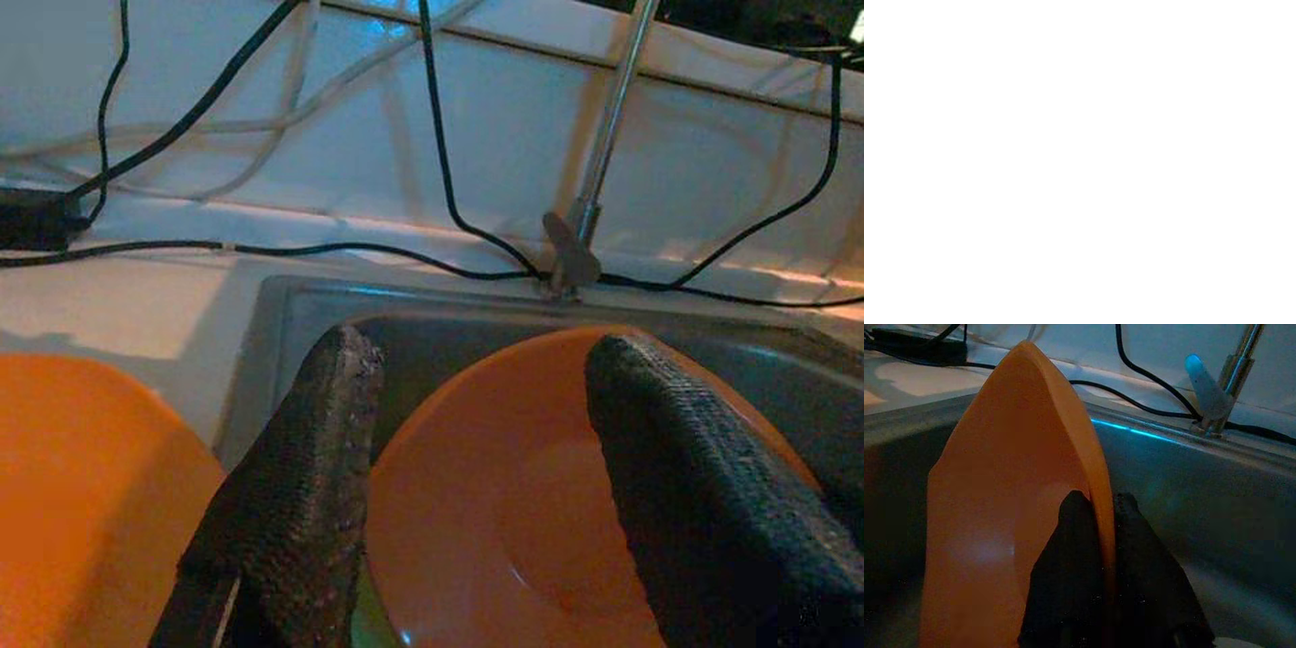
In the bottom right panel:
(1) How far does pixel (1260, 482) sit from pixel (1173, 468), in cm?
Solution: 8.8 cm
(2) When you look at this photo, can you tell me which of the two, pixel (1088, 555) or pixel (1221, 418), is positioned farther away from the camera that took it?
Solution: pixel (1221, 418)
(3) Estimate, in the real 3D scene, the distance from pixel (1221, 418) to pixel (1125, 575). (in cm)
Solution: 28.5 cm
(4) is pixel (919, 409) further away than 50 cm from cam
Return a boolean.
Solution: false
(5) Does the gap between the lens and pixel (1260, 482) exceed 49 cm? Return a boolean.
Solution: false
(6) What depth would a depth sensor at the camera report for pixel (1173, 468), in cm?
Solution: 31.0 cm
